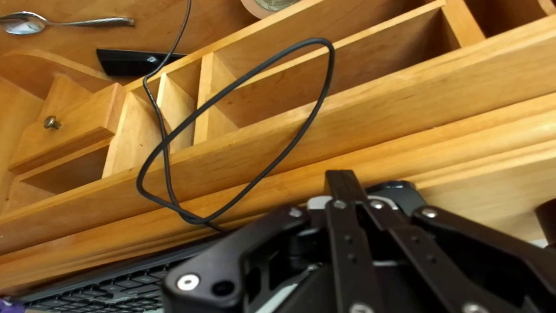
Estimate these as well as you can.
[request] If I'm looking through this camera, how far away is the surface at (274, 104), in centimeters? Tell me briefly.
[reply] The depth of the surface at (274, 104) is 39.0 centimeters.
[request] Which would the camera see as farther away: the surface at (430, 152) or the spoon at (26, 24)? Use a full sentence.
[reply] Of the surface at (430, 152) and the spoon at (26, 24), the one sitting further away is the spoon at (26, 24).
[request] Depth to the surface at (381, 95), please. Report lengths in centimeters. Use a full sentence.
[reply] The surface at (381, 95) lies at roughly 20.3 centimeters from the camera.
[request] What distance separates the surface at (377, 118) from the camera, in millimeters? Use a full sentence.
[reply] The distance from the camera to the surface at (377, 118) is 214 millimeters.
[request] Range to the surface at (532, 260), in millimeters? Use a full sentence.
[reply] The surface at (532, 260) lies at roughly 94 millimeters from the camera.
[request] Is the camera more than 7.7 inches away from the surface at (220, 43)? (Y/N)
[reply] Y
